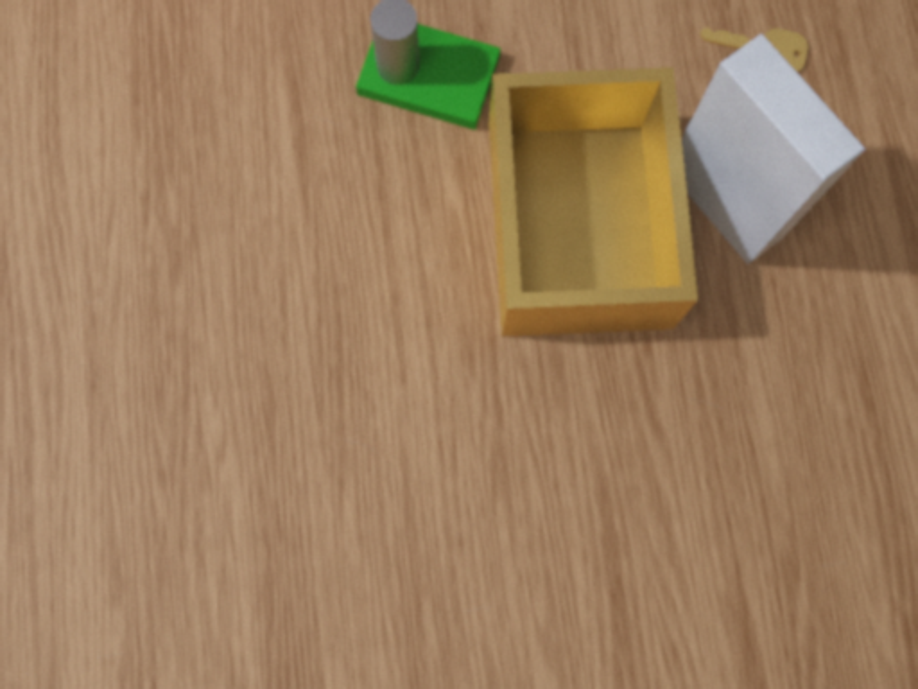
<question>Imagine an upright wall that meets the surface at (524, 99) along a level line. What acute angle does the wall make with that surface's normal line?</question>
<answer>90 deg</answer>
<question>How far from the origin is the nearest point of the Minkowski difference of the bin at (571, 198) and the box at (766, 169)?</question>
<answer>0.4 cm</answer>
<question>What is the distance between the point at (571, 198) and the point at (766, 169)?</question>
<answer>10.8 cm</answer>
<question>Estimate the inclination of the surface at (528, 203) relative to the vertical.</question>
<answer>90 deg</answer>
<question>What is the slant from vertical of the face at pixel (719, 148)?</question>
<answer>0 deg</answer>
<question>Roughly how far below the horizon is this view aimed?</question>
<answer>77 deg</answer>
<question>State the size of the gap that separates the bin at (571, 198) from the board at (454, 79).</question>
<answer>0.5 cm</answer>
